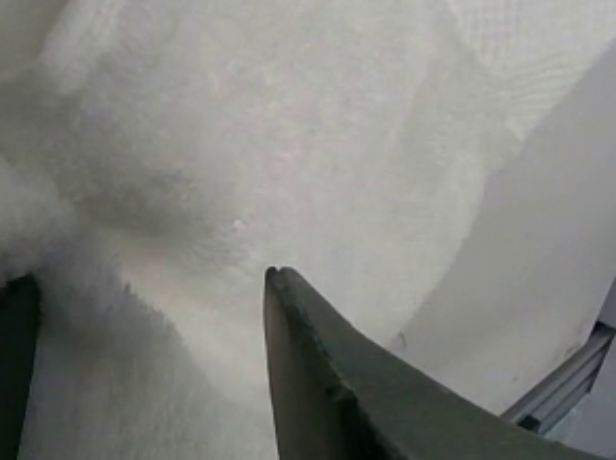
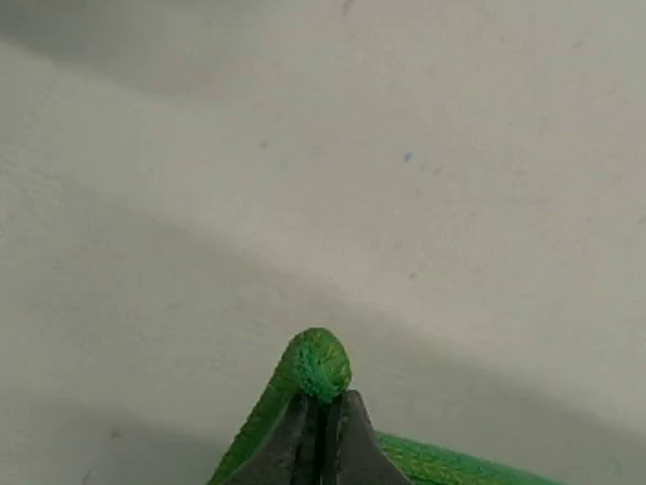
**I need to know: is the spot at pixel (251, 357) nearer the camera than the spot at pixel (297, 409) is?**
no

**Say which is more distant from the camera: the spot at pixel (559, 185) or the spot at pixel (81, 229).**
spot at pixel (559, 185)

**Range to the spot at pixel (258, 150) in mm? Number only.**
359

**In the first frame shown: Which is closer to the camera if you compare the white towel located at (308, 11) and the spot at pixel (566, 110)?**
white towel located at (308, 11)

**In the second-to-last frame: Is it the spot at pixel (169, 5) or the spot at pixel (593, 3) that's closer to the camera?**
spot at pixel (169, 5)

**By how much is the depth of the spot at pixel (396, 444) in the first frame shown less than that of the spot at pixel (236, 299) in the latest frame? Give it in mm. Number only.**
271

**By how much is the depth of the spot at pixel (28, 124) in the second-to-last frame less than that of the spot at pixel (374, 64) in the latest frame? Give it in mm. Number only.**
249

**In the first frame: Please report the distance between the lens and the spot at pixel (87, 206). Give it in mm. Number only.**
150

